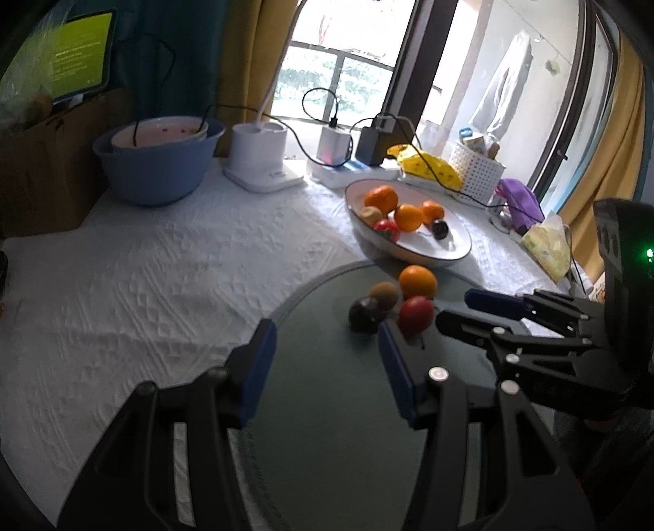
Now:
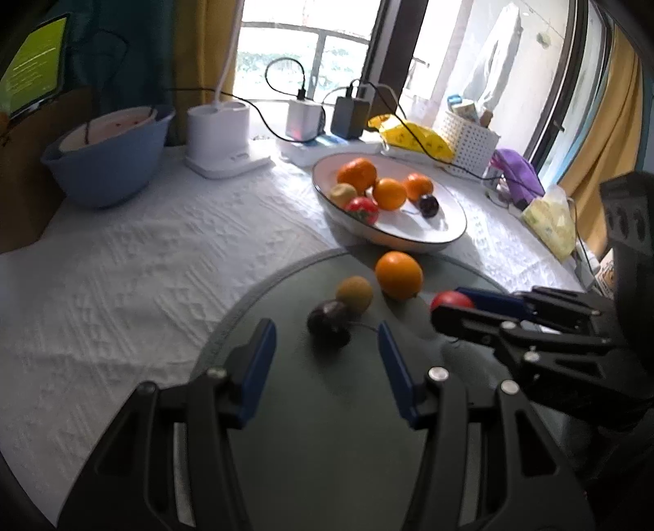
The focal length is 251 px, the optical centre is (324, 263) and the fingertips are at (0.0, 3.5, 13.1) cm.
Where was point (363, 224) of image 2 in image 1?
[388, 241]
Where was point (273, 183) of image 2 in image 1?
[307, 201]
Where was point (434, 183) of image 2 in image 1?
[444, 209]
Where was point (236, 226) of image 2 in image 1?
[281, 236]
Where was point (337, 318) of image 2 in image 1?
[374, 310]
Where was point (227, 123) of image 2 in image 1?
[267, 143]
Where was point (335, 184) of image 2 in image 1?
[363, 207]
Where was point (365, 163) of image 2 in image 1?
[389, 190]
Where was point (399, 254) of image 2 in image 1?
[418, 267]
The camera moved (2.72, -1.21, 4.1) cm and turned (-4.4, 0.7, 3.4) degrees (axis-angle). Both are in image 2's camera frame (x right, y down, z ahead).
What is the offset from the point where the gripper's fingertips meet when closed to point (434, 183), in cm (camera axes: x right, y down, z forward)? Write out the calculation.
Same point in image 1: (444, 209)
Lens distortion: too large to triangulate
Estimated depth ≈ 29.6 cm
Right of the camera ≈ 14.4 cm
Down from the camera ≈ -10.6 cm
Offset = (right, down, depth) - fingertips = (14.4, -10.6, 29.6) - (0.0, 3.5, 13.1) = (14.4, -14.1, 16.5) cm
Is that point where the fingertips would close? no
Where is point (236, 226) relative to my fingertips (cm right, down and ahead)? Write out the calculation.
Same point in image 1: (281, 236)
Lens distortion: too large to triangulate
Estimated depth ≈ 20.8 cm
Right of the camera ≈ -7.7 cm
Down from the camera ≈ -3.2 cm
Offset = (right, down, depth) - fingertips = (-7.7, -3.2, 20.8) - (0.0, 3.5, 13.1) = (-7.7, -6.7, 7.7) cm
Is that point where the fingertips would close? no
